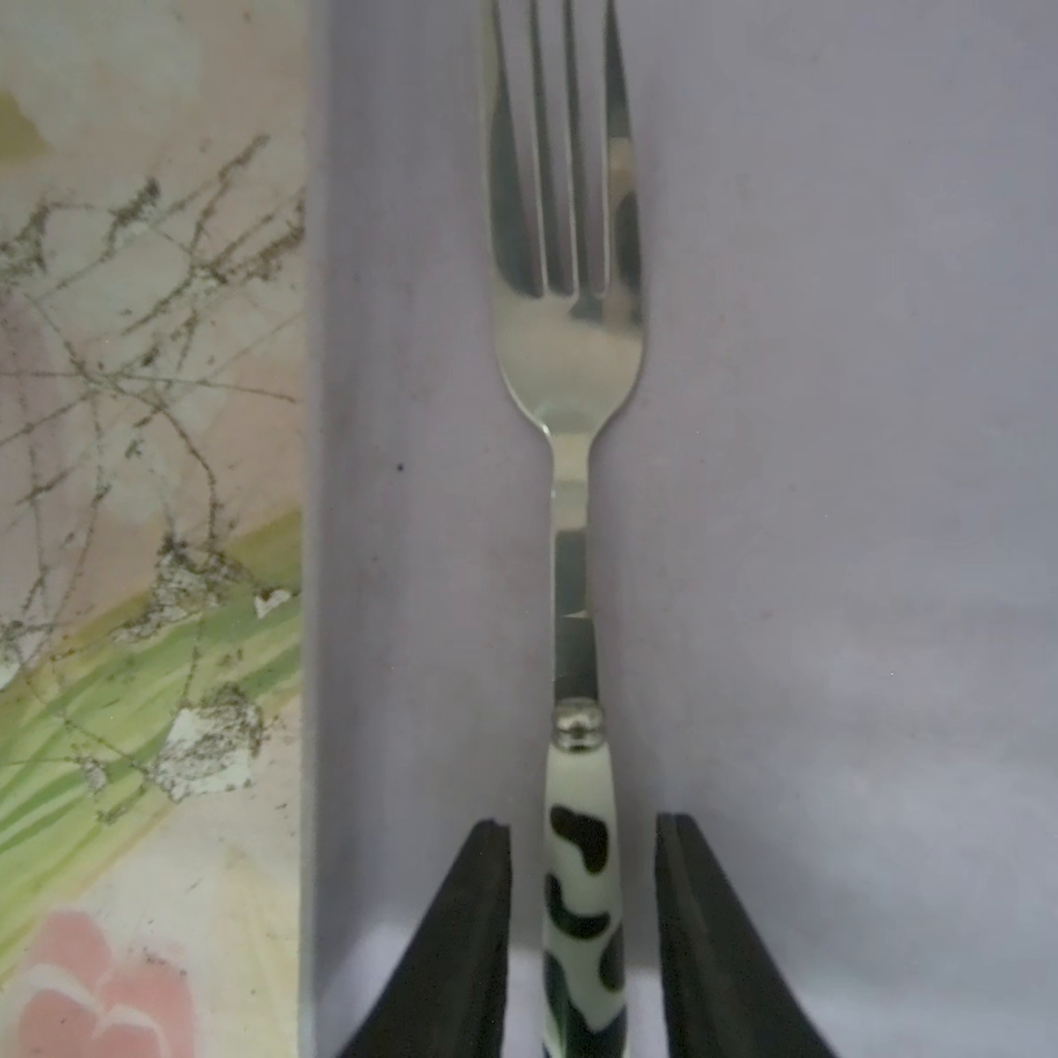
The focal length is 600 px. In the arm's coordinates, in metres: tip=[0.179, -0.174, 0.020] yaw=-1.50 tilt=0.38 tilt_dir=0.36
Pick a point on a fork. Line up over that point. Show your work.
Fork: at (569, 349)
Where the gripper would land: (586, 852)
Gap right in the image ≈ -0.003 m
Gap up in the image ≈ 0.074 m
Image right, in the arm's axes = (cos(yaw), sin(yaw)) = (cos(-1.50), sin(-1.50)) = (0.071, -0.997)
Image up, in the arm's axes = (-sin(yaw), cos(yaw)) = (0.997, 0.071)
Move = gap right · image right + gap up · image up = -0.003 · (0.071, -0.997) + 0.074 · (0.997, 0.071) = (0.074, 0.008) m
New position = tip + move = (0.179, -0.174) + (0.074, 0.008) = (0.253, -0.166) m
Distance to move = √(0.074² + 0.008²) = 0.074 m
Lined up before the move (within 0.02 m)? 0.074 ≥ 0.02, so no
